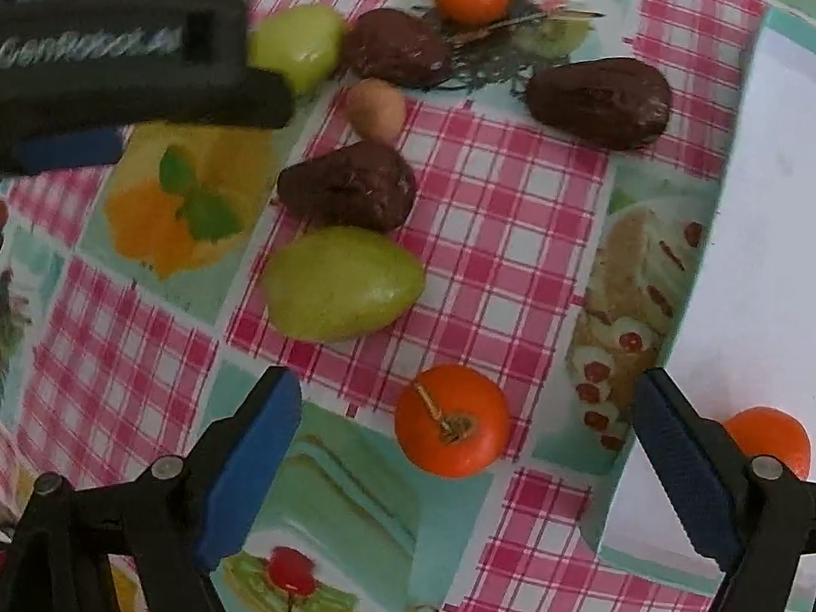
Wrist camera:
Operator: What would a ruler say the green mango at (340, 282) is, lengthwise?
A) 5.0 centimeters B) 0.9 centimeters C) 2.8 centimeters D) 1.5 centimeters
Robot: A)
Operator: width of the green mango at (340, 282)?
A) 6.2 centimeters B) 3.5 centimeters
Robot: B)
